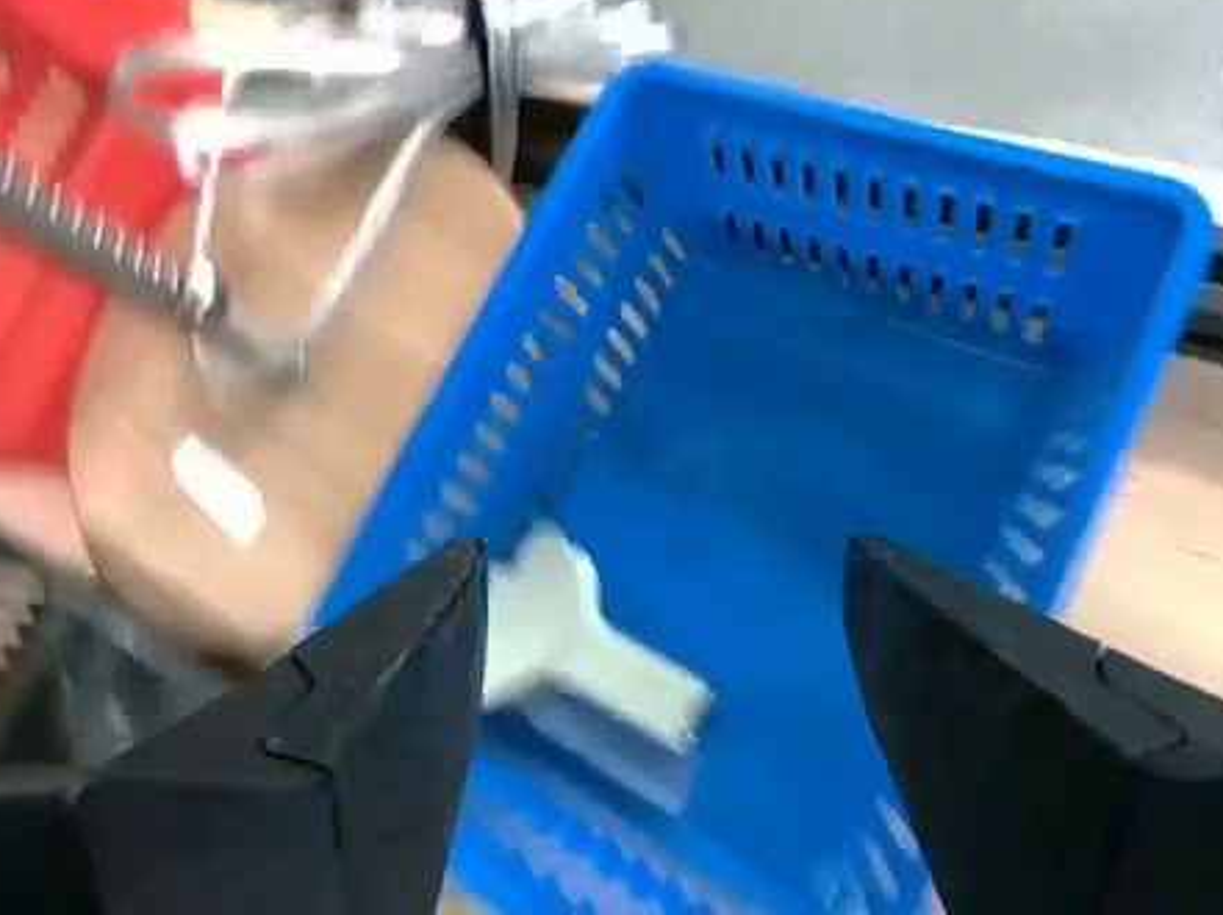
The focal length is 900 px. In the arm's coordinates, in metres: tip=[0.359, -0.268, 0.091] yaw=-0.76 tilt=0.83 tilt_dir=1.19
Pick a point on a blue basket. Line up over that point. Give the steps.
Blue basket: pixel (827, 331)
Going straight down, the gripper lands at: (804, 662)
Offset right in the image ≈ 0.012 m
Offset up in the image ≈ 0.072 m
Image right, in the arm's axes = (cos(yaw), sin(yaw)) = (cos(-0.76), sin(-0.76)) = (0.725, -0.689)
Image up, in the arm's axes = (-sin(yaw), cos(yaw)) = (0.689, 0.725)
Move = offset right · image right + offset up · image up = 0.012 · (0.725, -0.689) + 0.072 · (0.689, 0.725) = (0.058, 0.044) m
New position = tip + move = (0.359, -0.268) + (0.058, 0.044) = (0.417, -0.224) m
Length of the move = √(0.058² + 0.044²) = 0.073 m
Lined up already (within 0.02 m)? 0.073 ≥ 0.02, so no
